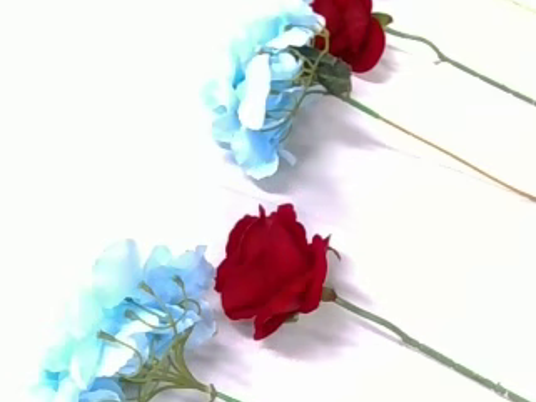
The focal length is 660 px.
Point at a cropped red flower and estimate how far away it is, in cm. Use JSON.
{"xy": [271, 271], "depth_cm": 42.7}
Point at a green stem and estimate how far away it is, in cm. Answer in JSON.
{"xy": [358, 311], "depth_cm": 49.0}
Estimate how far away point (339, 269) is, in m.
0.51
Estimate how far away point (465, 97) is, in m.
0.61
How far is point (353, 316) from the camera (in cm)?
49.0
